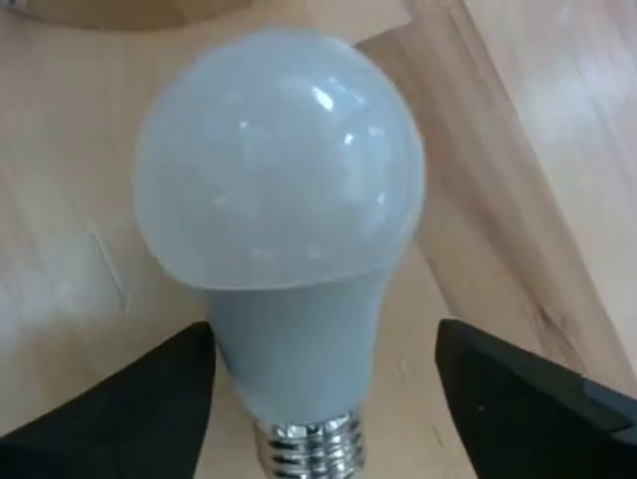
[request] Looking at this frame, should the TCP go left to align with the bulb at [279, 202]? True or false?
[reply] True.
